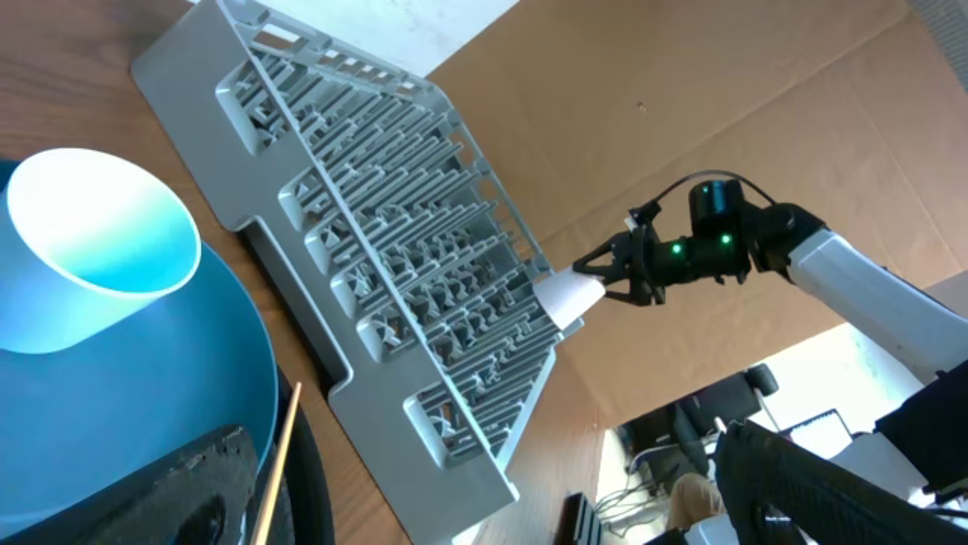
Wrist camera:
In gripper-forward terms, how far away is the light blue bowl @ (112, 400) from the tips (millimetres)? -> Approx. 132 mm.
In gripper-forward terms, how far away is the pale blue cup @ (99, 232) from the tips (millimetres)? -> Approx. 165 mm.
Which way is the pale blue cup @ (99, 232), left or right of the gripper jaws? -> I'm going with left.
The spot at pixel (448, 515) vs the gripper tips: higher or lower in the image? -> The spot at pixel (448, 515) is lower in the image.
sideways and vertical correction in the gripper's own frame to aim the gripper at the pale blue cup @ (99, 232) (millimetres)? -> It's 202 mm left and 21 mm down in the gripper's frame.
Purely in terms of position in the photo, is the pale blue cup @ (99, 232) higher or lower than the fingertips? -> The pale blue cup @ (99, 232) is higher in the photo.
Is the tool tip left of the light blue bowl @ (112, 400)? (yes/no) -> No.
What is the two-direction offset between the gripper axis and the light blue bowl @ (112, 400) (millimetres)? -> Move 200 mm left and 104 mm down.
